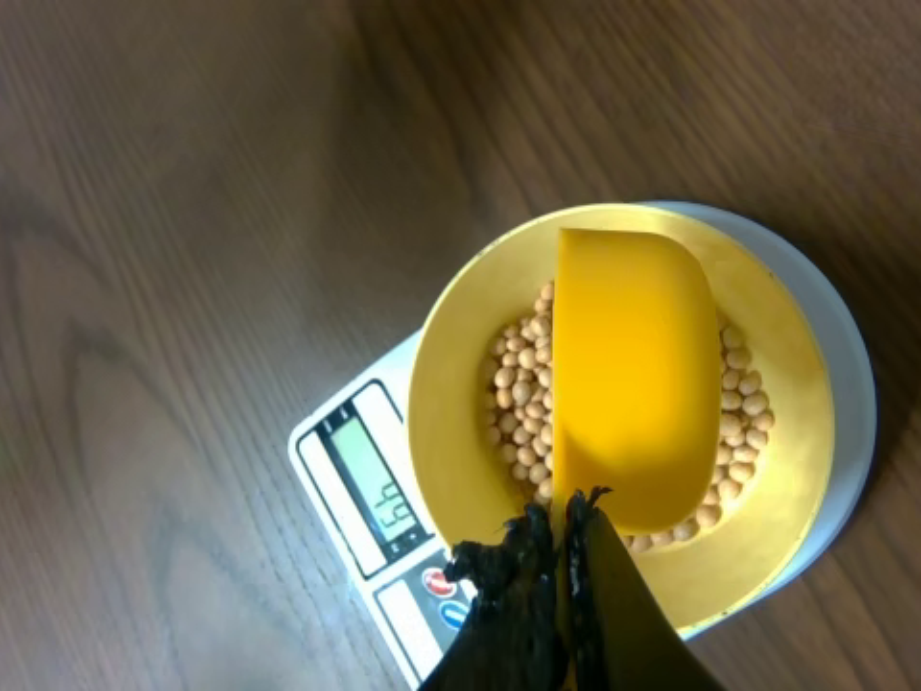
Operator: distance camera the scale at pixel (348, 450)
(Unit: mm) Roughly is fine. Don't use digits.
Robot: two hundred sixty-three millimetres
Operator: how long is the scoop at pixel (634, 333) actually, not in the image
(Unit: mm) Roughly is fine. Don't use digits.
Robot: sixty millimetres
Operator: Need the closer of the scoop at pixel (634, 333) and the bowl at pixel (707, 574) to the camera.
Robot: the scoop
